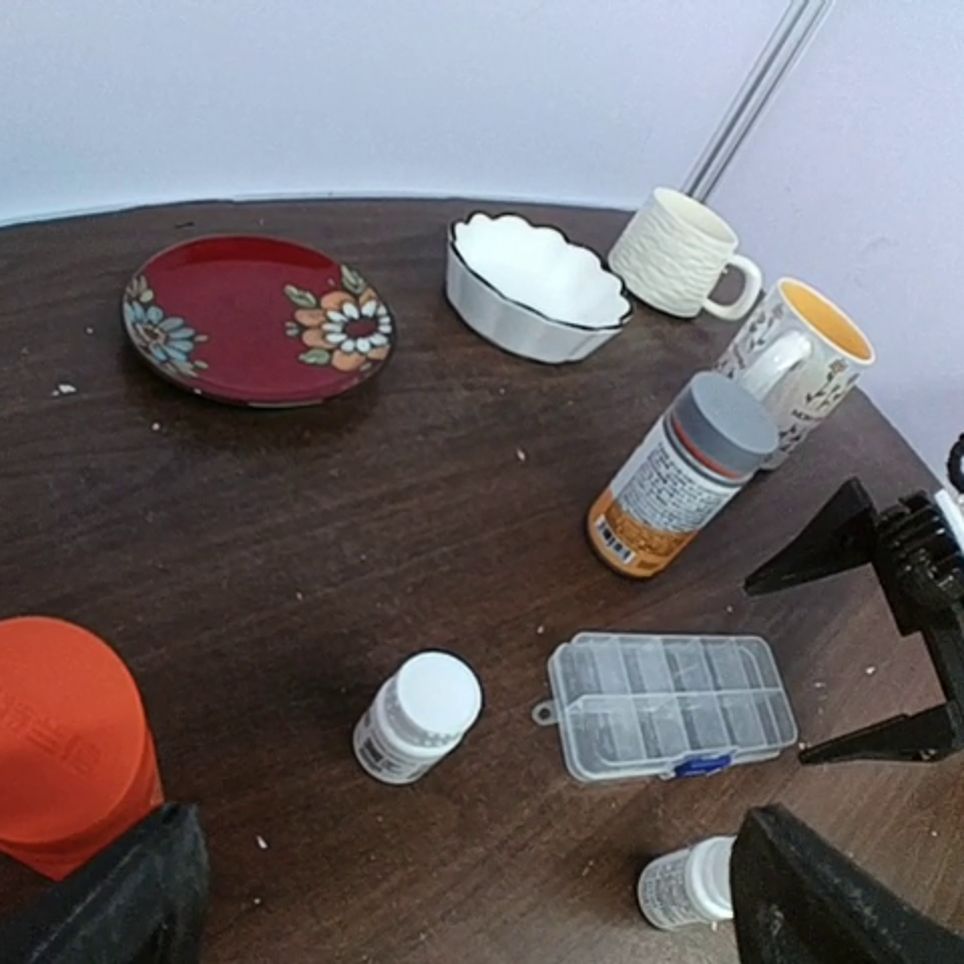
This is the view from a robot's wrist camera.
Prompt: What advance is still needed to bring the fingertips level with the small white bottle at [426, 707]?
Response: 3.9 in

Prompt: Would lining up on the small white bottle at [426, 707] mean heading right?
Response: no

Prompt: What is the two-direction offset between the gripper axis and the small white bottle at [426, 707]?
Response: 0.6 in to the left; 2.3 in down

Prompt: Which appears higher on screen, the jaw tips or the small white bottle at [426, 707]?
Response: the small white bottle at [426, 707]

